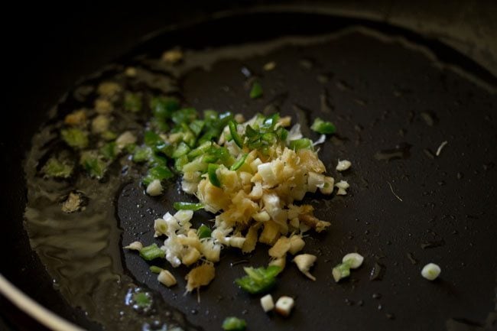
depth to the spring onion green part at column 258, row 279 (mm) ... 241
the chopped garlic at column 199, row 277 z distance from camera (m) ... 0.243
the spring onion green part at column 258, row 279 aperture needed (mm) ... 7
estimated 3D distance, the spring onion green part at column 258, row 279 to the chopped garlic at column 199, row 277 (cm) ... 1.6
